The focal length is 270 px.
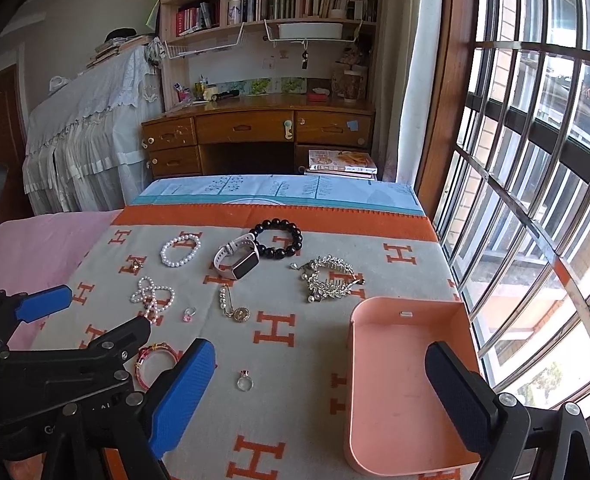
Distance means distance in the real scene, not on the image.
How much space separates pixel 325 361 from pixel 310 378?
26 millimetres

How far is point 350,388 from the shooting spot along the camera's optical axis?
0.191 meters

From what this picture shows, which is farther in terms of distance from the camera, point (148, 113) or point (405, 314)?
point (148, 113)

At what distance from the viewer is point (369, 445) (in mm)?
175

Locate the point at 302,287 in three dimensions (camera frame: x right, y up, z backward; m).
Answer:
(0.009, -0.061, -0.338)

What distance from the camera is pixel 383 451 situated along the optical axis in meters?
0.169

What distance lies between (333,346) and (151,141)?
1430 mm

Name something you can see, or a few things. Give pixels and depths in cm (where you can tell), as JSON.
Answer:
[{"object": "small ring", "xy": [245, 381]}, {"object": "pink box", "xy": [399, 407], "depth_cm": 20.2}]

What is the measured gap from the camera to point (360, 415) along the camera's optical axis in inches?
7.89

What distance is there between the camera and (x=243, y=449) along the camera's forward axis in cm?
18.2

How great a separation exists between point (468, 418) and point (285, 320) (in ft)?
0.829

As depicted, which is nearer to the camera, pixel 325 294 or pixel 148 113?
pixel 325 294

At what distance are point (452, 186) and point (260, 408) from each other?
3.077ft

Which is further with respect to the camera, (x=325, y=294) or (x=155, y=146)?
(x=155, y=146)

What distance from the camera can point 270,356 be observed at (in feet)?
0.854

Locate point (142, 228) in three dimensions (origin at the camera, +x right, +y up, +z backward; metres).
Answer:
(-0.303, 0.031, -0.466)

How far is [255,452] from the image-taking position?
179mm

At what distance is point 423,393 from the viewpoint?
21.1 centimetres
